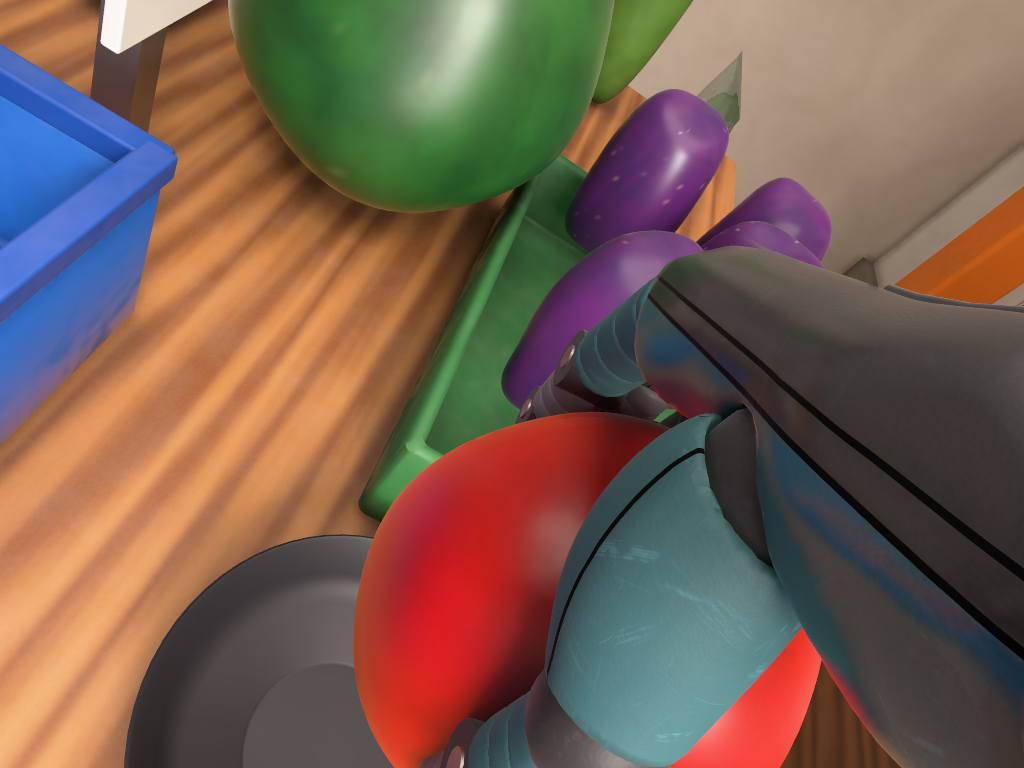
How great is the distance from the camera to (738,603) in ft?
0.279

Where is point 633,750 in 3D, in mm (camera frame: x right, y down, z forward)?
(16, 48, 96)

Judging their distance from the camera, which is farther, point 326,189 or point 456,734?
point 326,189

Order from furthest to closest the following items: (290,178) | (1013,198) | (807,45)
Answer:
(807,45)
(1013,198)
(290,178)

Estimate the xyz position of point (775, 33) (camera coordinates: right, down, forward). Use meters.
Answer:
(1.016, -1.352, 2.817)

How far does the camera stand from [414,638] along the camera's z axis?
13.9 centimetres

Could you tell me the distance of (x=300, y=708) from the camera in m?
0.538

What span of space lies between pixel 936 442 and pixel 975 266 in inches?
98.57

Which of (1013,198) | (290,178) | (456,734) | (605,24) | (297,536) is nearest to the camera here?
(456,734)

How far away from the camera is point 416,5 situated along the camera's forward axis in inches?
25.23

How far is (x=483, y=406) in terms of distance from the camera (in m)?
0.789

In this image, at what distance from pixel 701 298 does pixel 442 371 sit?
537 millimetres

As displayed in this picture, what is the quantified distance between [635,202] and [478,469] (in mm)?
719

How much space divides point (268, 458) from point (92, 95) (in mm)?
398

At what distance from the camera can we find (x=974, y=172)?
2.989m

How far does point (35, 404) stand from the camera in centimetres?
55.8

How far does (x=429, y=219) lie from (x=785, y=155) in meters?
2.635

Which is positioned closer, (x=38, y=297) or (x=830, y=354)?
(x=830, y=354)

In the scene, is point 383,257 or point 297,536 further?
point 383,257

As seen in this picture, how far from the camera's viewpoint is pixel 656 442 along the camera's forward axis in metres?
0.096

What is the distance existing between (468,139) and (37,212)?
37.1 cm

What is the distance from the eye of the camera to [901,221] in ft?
10.491

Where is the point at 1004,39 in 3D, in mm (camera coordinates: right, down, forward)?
(1790, -1252, 2655)
